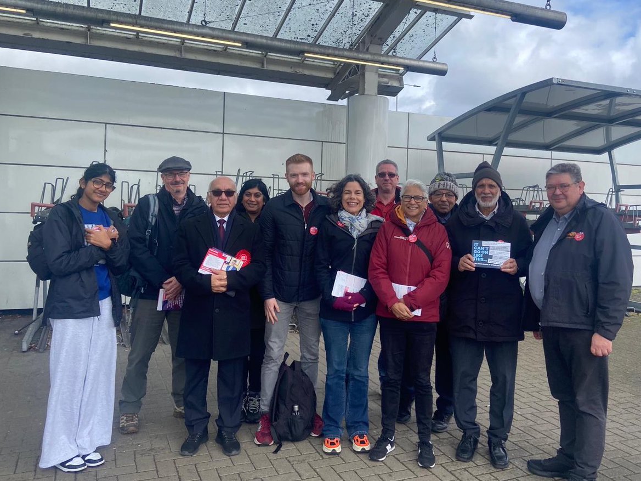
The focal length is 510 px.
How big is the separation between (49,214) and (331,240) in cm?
196

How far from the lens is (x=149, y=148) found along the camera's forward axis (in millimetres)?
8564

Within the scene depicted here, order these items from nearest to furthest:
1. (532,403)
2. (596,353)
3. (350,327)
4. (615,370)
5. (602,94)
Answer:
(596,353) → (350,327) → (532,403) → (615,370) → (602,94)

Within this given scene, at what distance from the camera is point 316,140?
31.2 ft

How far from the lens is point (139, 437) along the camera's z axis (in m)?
4.03

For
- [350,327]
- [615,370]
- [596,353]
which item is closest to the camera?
[596,353]

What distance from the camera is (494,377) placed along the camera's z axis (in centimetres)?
384

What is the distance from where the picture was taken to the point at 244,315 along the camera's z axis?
3869mm

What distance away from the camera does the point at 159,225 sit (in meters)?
4.10

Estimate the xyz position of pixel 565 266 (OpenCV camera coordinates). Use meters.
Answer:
(1.64, 0.18, 3.43)

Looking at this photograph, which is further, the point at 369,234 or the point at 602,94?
the point at 602,94

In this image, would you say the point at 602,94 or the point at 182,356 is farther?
the point at 602,94

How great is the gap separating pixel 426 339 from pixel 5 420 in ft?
11.7

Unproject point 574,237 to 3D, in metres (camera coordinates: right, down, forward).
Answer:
(1.71, -0.02, 3.43)

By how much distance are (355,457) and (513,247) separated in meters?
1.95

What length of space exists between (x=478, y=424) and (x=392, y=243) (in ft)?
6.17

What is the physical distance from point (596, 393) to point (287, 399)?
2.18 meters

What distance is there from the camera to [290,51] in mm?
8313

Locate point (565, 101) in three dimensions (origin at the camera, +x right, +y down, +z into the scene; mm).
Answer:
(4014, -2277, 8389)

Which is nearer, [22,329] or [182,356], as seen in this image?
[182,356]

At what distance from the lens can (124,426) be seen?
4.09 m

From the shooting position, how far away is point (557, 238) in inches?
141

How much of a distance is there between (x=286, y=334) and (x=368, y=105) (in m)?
5.87
